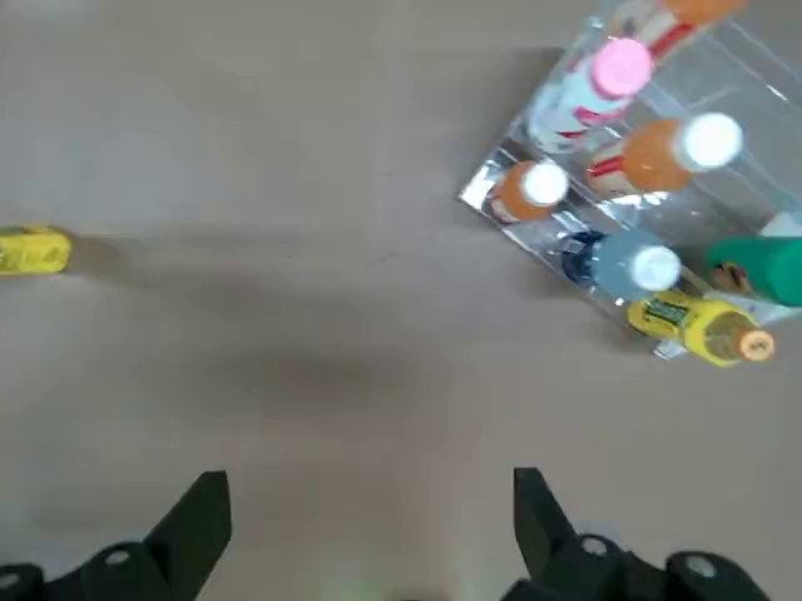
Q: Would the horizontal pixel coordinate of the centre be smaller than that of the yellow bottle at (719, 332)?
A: Yes.
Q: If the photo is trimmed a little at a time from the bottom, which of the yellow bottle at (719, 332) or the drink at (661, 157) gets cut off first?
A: The yellow bottle.
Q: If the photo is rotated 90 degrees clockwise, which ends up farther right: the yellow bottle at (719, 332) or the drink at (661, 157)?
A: The drink.
